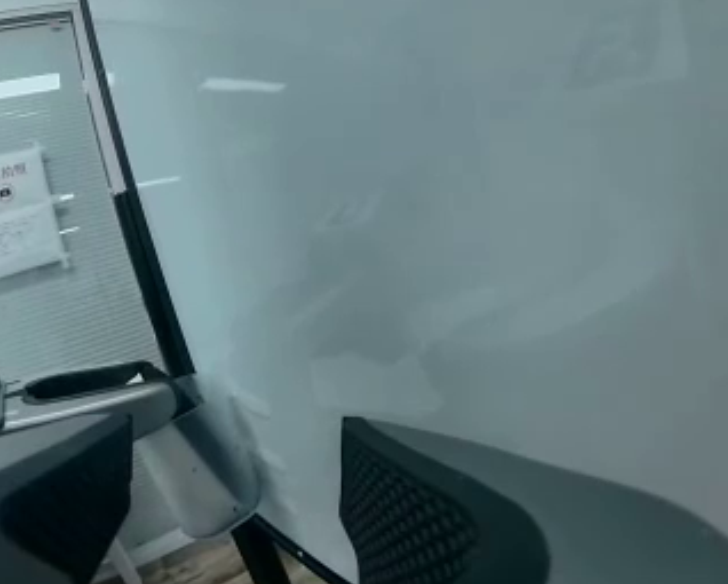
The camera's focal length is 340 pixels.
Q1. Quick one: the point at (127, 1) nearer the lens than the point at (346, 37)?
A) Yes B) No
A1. B) No

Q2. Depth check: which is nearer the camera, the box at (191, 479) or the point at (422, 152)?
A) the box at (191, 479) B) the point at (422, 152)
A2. B) the point at (422, 152)

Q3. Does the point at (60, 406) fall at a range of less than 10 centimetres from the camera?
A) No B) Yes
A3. A) No

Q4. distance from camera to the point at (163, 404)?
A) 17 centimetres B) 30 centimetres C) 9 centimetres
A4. A) 17 centimetres

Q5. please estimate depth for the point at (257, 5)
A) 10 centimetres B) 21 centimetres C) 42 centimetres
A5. A) 10 centimetres

